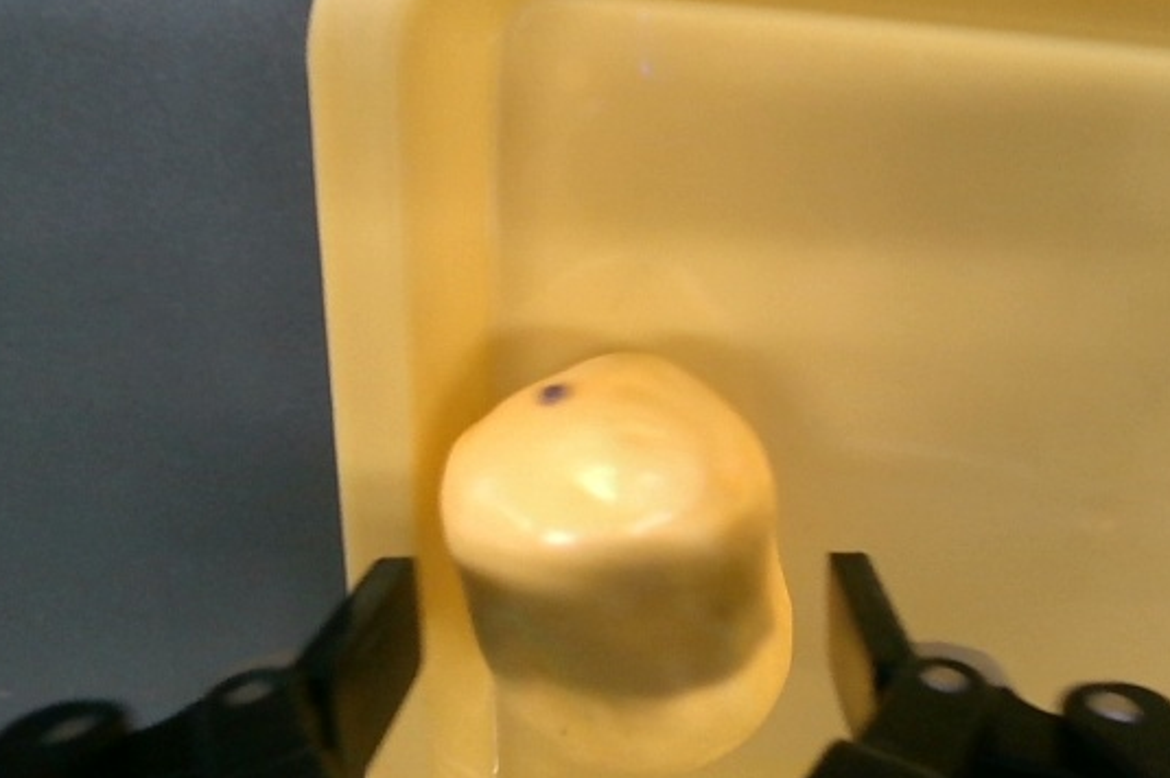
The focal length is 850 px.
How far does the camera sit from the tray located at (1024,206)? Answer in a sentence. -> The camera depth at the tray located at (1024,206) is 6.8 inches.
How far does the camera sit from the yellow-tan potato located at (619,547)? Answer in a sentence. -> The camera depth at the yellow-tan potato located at (619,547) is 5.7 inches.
narrower than 1 inch, the yellow-tan potato located at (619,547)? Yes or no? -> no
